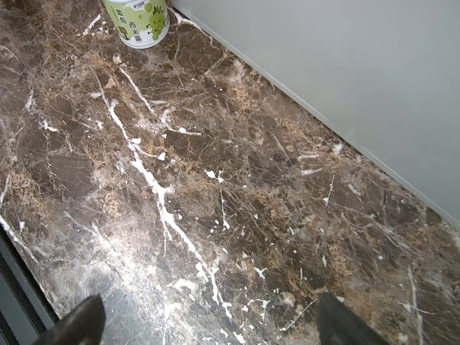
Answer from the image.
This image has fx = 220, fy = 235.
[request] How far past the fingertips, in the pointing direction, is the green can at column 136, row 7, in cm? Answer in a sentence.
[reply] The remaining forward travel before the fingers are even with the green can at column 136, row 7 is 25 cm.
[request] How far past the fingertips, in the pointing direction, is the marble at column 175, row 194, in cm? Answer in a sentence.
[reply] The remaining forward travel before the fingers are even with the marble at column 175, row 194 is 16 cm.
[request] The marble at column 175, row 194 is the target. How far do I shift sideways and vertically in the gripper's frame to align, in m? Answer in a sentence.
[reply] It's 0.04 m to the left and 0.04 m down in the gripper's frame.
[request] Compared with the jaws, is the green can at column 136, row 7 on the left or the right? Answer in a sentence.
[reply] The green can at column 136, row 7 lies to the gripper's left.
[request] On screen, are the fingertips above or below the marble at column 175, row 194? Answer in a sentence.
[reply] In the photo, the fingertips are below the marble at column 175, row 194.
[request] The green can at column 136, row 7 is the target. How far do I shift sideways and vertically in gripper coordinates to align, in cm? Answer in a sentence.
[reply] It's 8 cm to the left and 14 cm up in the gripper's frame.
